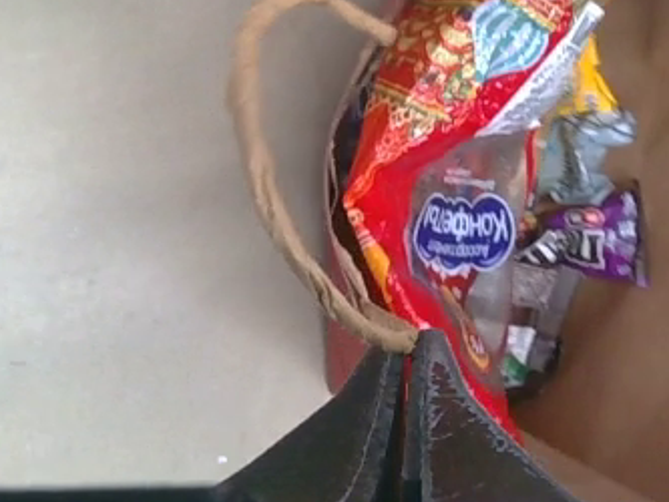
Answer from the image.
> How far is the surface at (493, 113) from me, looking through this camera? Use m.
The depth of the surface at (493, 113) is 0.258 metres.
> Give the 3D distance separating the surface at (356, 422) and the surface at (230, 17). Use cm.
The Euclidean distance from the surface at (356, 422) to the surface at (230, 17) measures 30.0 centimetres.
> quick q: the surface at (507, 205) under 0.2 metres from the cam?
no
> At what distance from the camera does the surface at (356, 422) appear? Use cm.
Along the camera's viewing axis, the surface at (356, 422) is 9.9 centimetres out.
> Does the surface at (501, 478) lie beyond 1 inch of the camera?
yes
